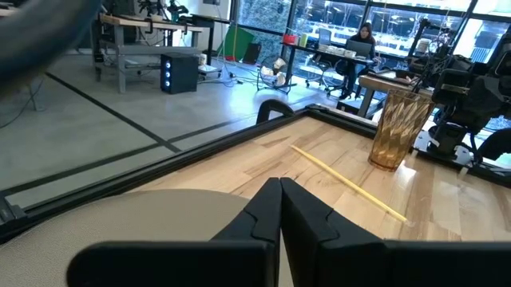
If the cup near (409, 108) were knocked straight sideways toward the farther of the photo's left and right edges, which edge would it head for, right or left?

left

If we keep only the pixel columns to the left of the cup near (409, 108)'s center, is the yellow stick near (306, 155)'s center kept?

yes

